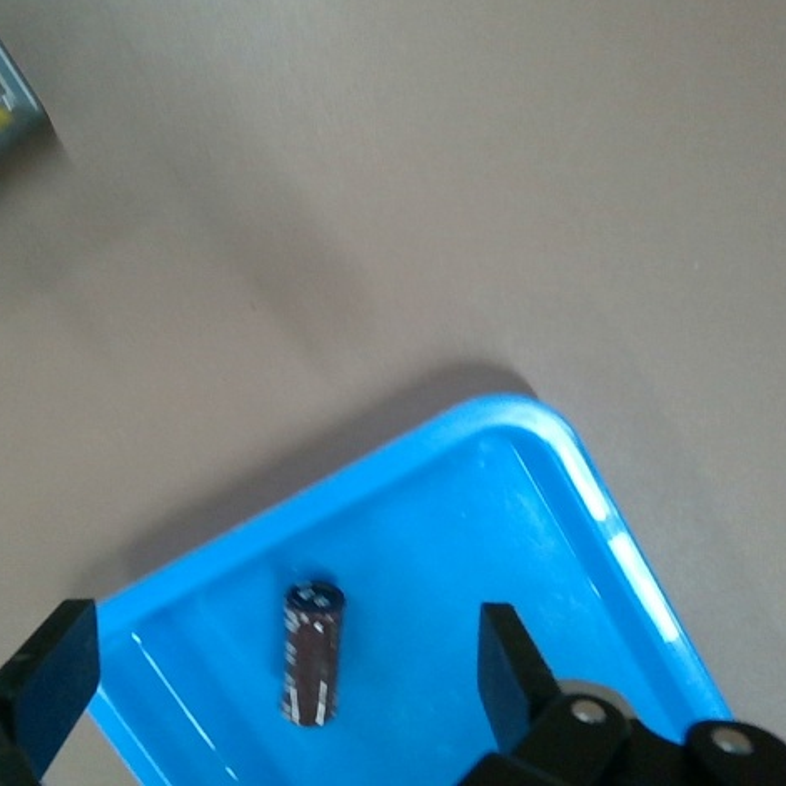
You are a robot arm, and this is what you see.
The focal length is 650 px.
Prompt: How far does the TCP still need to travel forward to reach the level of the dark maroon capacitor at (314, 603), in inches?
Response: around 5.2 inches

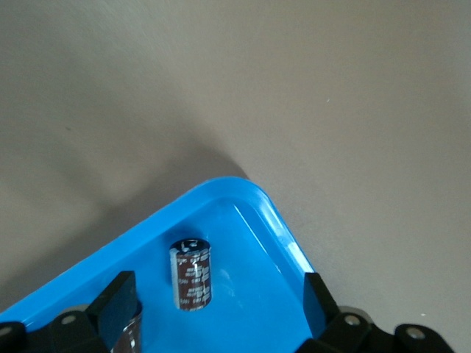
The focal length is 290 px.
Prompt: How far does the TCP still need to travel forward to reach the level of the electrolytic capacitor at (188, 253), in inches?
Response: around 1.5 inches

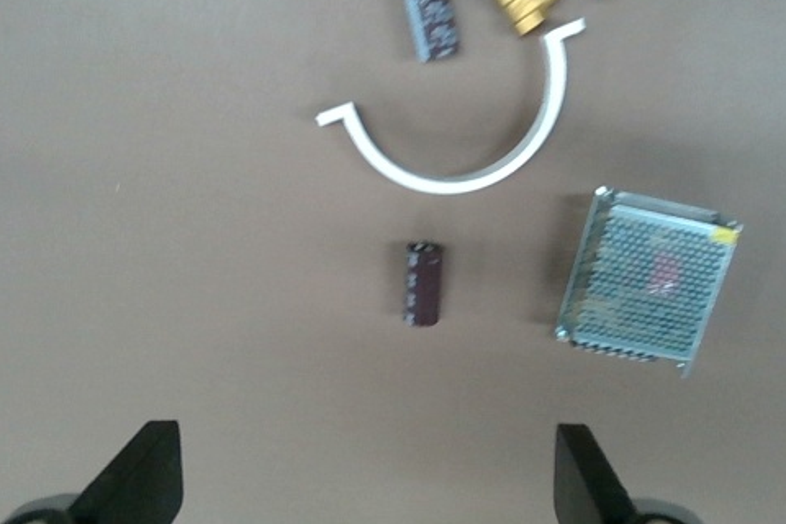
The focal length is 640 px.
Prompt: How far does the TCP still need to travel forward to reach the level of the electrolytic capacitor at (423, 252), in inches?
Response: around 12.8 inches

